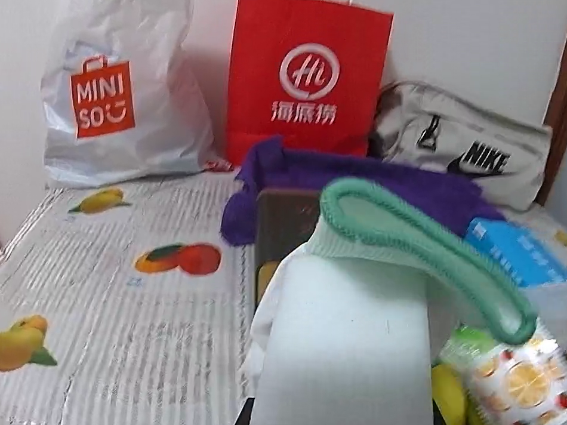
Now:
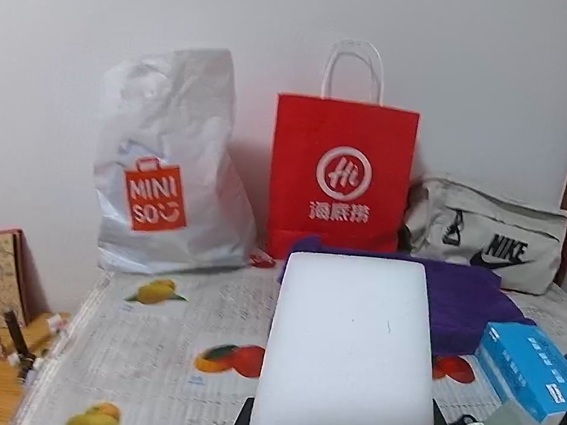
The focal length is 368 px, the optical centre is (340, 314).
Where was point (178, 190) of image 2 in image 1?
[127, 87]
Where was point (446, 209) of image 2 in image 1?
[421, 114]
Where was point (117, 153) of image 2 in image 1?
[64, 57]
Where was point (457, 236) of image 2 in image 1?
[433, 141]
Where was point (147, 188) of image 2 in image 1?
[94, 90]
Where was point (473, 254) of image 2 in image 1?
[450, 161]
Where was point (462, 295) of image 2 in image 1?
[441, 201]
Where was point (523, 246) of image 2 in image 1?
[504, 158]
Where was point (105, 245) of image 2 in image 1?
[52, 162]
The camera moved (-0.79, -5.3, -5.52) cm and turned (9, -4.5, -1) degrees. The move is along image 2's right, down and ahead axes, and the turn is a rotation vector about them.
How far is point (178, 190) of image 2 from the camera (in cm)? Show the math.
Same point in image 1: (127, 87)
Lens distortion: too large to triangulate
Depth: about 42.2 cm
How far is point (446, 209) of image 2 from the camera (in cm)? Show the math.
Same point in image 1: (421, 114)
Lens distortion: too large to triangulate
Depth: about 60.9 cm
